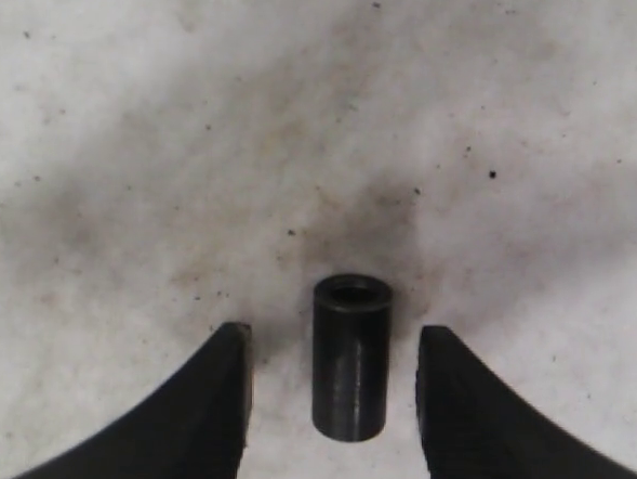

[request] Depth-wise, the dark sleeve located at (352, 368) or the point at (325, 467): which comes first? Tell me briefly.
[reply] Should be the dark sleeve located at (352, 368).
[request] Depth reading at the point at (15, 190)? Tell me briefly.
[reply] That's 4.3 inches.
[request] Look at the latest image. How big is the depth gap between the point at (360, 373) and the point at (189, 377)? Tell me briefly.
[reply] About 1.1 inches further away.
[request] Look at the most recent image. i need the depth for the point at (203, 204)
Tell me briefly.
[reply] 4.5 inches or so.
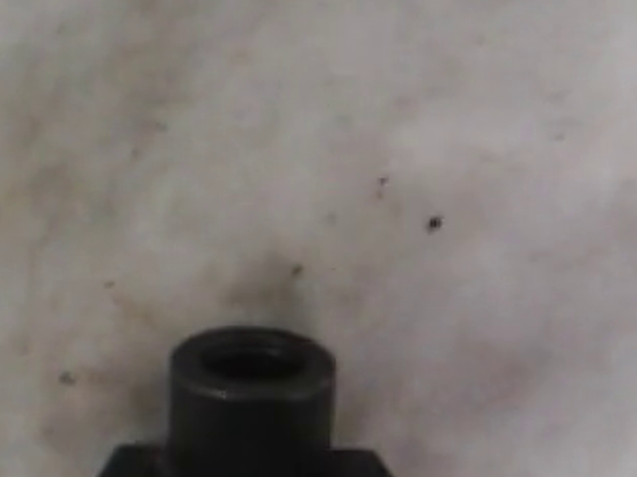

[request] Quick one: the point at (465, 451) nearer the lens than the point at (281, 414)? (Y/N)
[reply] N
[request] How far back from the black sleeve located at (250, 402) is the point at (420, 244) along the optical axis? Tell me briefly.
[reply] 1.0 inches.
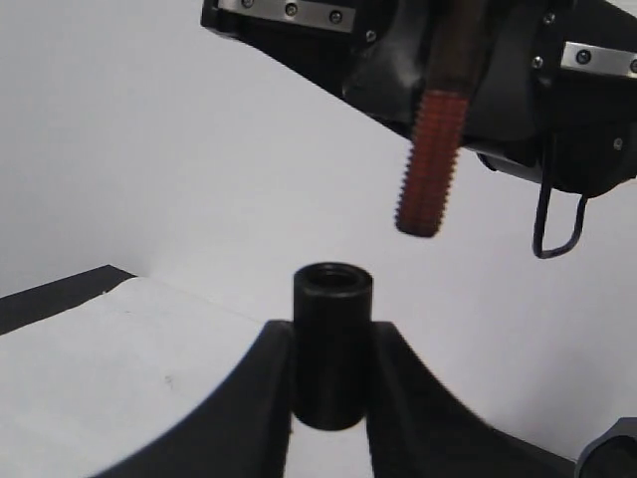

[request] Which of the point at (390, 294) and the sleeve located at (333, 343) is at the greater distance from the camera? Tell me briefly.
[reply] the point at (390, 294)
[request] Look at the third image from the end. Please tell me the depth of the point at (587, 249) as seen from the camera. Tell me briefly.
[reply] It's about 5.1 inches away.
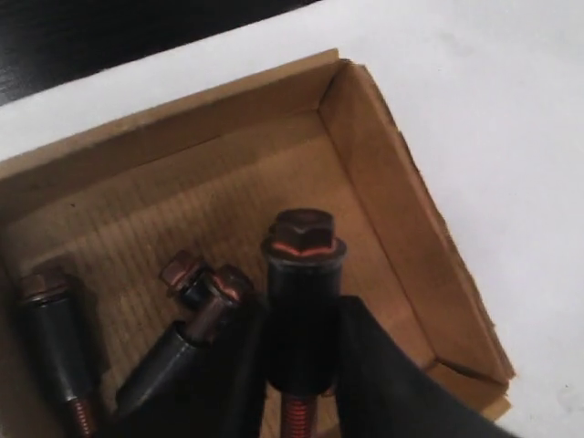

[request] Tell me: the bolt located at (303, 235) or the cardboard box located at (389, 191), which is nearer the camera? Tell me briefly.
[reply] The bolt, I think.
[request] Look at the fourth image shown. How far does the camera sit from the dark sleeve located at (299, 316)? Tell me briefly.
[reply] 4.0 inches, roughly.
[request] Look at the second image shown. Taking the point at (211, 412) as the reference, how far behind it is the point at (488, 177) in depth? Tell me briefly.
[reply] The point at (488, 177) sits 1.0 inches further back.
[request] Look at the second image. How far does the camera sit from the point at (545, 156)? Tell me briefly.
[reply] 4.9 inches, roughly.
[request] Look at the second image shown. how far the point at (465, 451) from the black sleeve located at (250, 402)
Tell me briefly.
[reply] Straight line: 1.8 inches.
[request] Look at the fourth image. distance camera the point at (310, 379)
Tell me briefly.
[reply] It's 4.1 inches away.
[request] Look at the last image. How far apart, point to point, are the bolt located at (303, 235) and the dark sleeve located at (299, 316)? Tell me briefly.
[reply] Around 0.7 inches, point to point.
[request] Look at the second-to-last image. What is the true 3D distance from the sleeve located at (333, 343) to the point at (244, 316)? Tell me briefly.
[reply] Just about 27.7 inches.
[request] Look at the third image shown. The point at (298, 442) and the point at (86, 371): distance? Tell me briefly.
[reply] Straight line: 9.6 inches.
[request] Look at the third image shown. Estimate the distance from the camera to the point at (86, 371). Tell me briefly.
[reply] The camera is 21.5 inches from the point at (86, 371).
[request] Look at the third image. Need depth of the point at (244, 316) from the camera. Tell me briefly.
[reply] I'd estimate 30.8 inches.
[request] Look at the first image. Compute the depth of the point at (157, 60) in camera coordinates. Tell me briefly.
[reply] 4.0 inches.
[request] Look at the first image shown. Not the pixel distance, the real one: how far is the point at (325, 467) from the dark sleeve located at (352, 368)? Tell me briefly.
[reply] It's about 1.7 inches.
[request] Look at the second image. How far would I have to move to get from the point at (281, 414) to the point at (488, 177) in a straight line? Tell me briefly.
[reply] Approximately 1.7 inches.
